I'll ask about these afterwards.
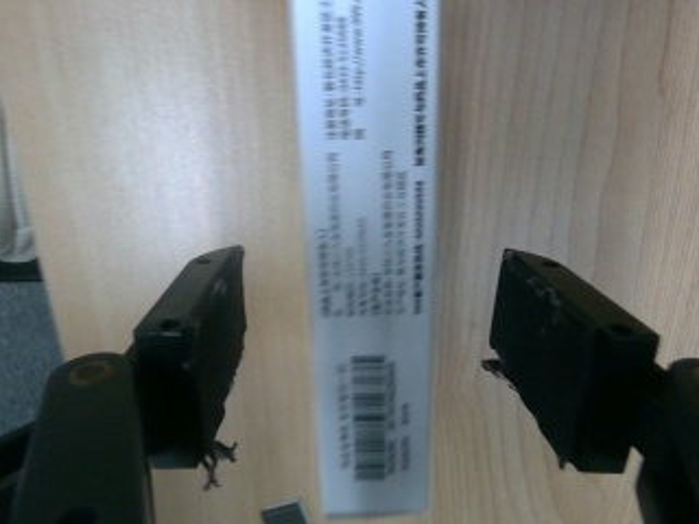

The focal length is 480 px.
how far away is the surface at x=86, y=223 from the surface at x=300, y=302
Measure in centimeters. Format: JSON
{"result_cm": 9.6}

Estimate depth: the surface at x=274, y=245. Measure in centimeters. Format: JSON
{"result_cm": 19.9}

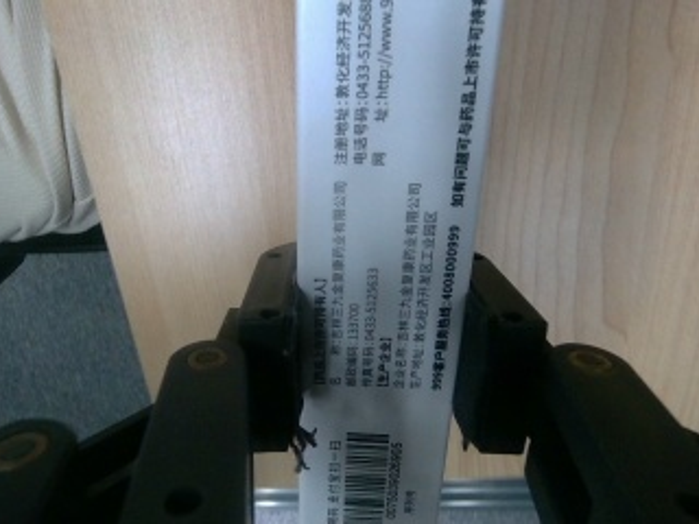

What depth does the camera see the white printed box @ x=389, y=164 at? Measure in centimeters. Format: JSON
{"result_cm": 7.7}

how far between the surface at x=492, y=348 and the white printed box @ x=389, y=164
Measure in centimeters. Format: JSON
{"result_cm": 3.4}

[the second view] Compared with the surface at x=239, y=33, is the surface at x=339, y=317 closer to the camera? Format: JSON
{"result": true}

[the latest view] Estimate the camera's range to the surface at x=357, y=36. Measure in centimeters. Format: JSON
{"result_cm": 7.0}

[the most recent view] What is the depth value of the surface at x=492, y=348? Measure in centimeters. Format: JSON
{"result_cm": 7.8}

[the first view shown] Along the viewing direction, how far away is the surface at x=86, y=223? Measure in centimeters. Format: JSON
{"result_cm": 19.1}

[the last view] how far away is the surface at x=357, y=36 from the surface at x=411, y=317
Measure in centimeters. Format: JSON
{"result_cm": 4.7}

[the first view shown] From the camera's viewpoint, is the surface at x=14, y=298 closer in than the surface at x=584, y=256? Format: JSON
{"result": false}

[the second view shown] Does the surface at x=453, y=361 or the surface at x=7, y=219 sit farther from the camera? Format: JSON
{"result": "surface at x=7, y=219"}

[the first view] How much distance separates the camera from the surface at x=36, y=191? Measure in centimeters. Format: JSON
{"result_cm": 18.5}

